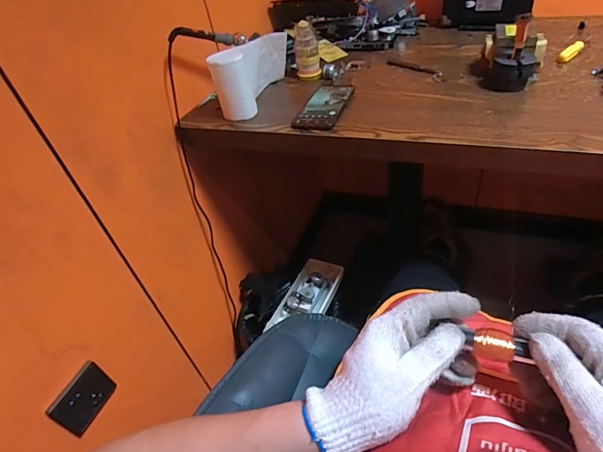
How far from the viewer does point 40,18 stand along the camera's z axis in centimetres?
44.1

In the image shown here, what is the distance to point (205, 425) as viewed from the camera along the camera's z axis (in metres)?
0.323

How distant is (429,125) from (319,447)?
478mm

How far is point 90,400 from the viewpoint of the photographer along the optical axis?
64.8 centimetres

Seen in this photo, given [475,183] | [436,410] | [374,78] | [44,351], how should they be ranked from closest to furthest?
[436,410]
[44,351]
[374,78]
[475,183]

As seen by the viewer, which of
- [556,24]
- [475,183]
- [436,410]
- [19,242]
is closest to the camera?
[436,410]

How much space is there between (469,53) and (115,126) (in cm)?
68.1

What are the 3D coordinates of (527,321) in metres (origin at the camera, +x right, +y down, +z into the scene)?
(0.188, 0.079, 0.299)

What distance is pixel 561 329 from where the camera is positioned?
0.919 feet

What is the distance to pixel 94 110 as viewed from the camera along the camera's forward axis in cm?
53.6

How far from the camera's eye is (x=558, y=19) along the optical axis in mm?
856

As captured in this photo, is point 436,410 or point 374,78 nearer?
point 436,410

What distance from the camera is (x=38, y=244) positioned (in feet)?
1.810

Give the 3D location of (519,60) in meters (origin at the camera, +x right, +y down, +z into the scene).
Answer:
(0.359, -0.272, 0.595)

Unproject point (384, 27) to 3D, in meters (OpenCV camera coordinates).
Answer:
(0.199, -0.472, 0.889)

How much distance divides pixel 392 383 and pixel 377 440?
44mm

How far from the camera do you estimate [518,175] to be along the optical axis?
44.40 inches

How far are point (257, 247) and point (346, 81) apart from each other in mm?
510

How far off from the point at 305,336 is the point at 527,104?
51.6 cm

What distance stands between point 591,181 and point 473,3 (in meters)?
0.564

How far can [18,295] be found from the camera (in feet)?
1.760

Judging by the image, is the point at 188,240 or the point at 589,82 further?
the point at 188,240

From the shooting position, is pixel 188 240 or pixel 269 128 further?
pixel 188 240
